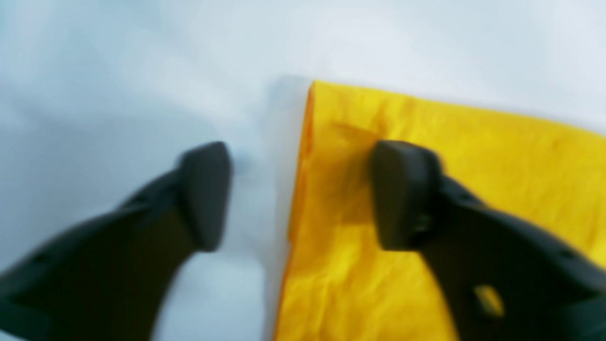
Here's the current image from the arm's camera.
Q: If I drew a straight line from the cloth seen at x=497, y=161 to the spot at pixel x=143, y=86, how long would it be? Reply in plain English.
A: 18.7 cm
Q: Work out how far the cloth seen at x=497, y=161 is from the camera's viewpoint. Reply in plain English.
A: The cloth seen at x=497, y=161 sits about 13.3 cm away.
Q: In this picture, how far from the camera is the spot at pixel x=458, y=111? Reply in plain English.
A: Looks like 13.1 cm.
Q: distance from camera to the spot at pixel x=145, y=22? Reply in plain English.
A: It's roughly 13.1 cm from the lens.
